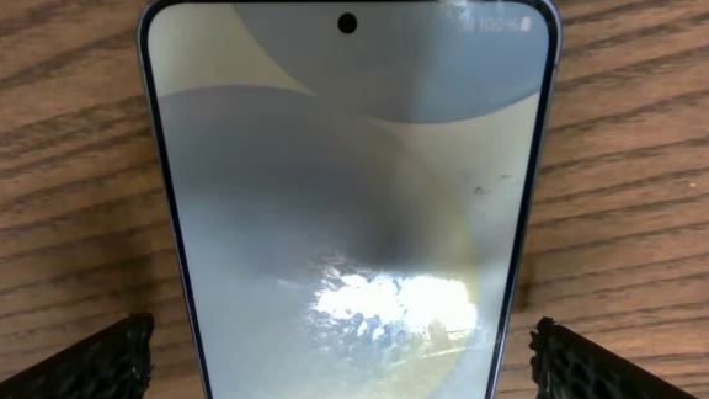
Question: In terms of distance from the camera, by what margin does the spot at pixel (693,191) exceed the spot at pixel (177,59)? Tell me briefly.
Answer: Just about 2.1 centimetres.

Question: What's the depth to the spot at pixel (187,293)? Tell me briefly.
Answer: 9.1 centimetres, roughly.

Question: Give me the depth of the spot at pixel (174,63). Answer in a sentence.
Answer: I'd say 7.1 centimetres.

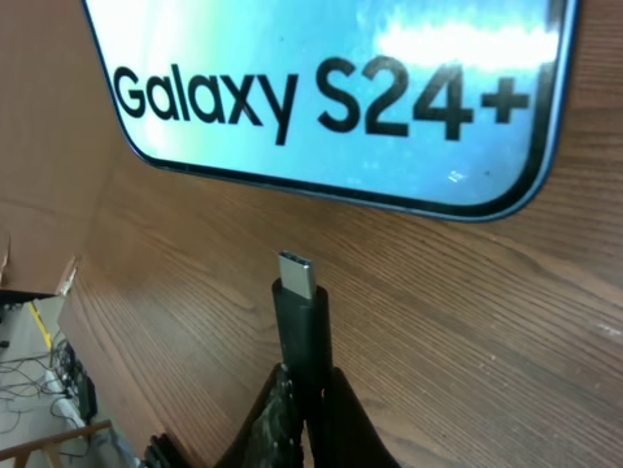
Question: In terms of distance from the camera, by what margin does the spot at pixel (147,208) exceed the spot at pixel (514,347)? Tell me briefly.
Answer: Just about 36.4 centimetres.

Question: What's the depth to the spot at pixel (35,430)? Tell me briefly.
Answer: 261.3 centimetres, roughly.

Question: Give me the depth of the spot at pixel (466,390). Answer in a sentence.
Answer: I'd say 31.2 centimetres.

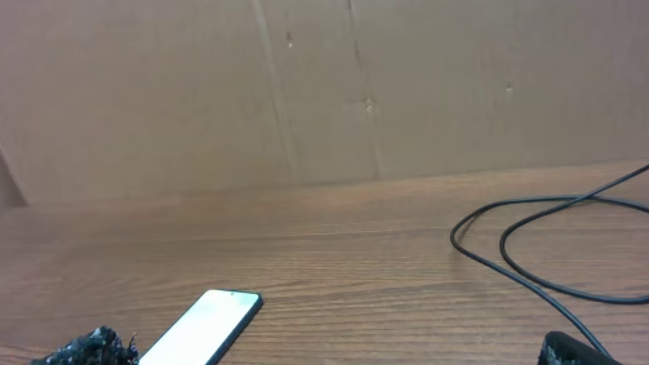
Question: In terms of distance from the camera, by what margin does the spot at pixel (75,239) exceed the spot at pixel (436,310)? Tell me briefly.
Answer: Just about 34.9 centimetres.

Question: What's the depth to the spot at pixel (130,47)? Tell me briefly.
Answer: 70.2 centimetres, roughly.

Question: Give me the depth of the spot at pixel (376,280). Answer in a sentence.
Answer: I'd say 41.8 centimetres.

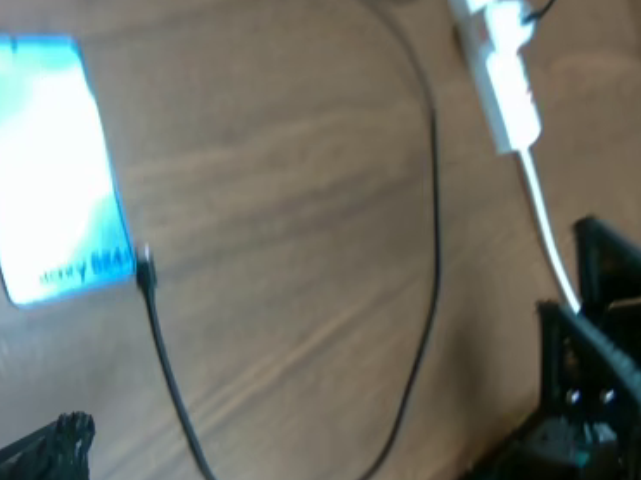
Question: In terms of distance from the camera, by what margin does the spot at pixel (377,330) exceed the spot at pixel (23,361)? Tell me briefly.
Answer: Just about 14.9 centimetres.

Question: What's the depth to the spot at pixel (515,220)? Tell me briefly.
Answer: 62.3 centimetres, roughly.

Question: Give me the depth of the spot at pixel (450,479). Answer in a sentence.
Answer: I'd say 53.0 centimetres.

